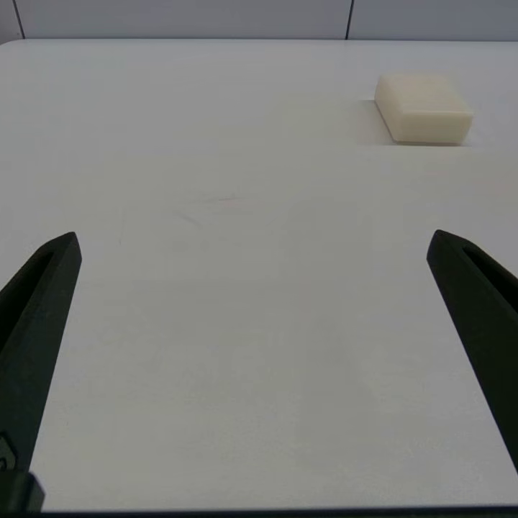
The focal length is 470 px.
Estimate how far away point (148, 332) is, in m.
0.243
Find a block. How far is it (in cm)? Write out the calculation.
Location: (422, 108)
Edges: (377, 107), (472, 111)
Size in the image = √((472 − 377)² + (111 − 107)²) = 95 px
Real size ≈ 7.7 cm
Depth = focal length × real size / size in the image = 470 × 7.7 / 95 = 38.1 cm
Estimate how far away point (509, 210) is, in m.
0.319
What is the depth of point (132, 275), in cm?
27.2
